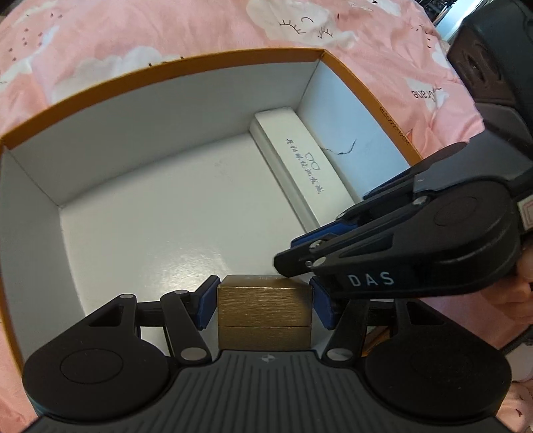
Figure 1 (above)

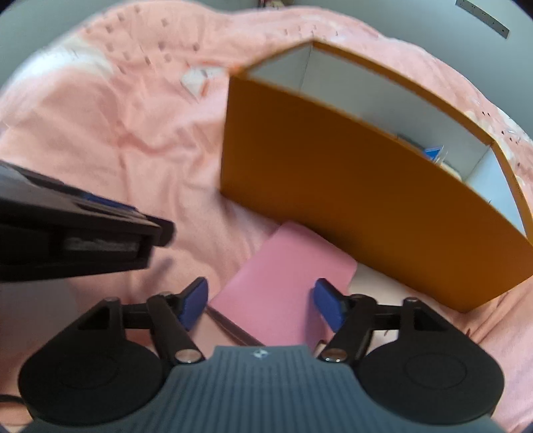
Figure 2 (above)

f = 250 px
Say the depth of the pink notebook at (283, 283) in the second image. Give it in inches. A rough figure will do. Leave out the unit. 6
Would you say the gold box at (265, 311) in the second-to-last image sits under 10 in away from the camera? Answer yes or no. Yes.
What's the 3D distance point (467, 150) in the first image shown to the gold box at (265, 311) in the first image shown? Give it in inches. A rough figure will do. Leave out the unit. 6
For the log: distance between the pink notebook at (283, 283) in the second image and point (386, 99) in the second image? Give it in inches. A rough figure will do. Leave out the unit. 11
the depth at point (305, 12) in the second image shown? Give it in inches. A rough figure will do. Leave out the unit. 29
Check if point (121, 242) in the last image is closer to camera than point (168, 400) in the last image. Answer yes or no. No.
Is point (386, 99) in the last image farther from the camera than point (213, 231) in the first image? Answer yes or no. Yes.
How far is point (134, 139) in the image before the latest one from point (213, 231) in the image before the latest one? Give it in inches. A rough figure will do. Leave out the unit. 4
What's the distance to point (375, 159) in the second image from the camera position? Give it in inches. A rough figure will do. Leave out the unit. 5
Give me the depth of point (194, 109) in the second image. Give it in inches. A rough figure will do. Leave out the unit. 11
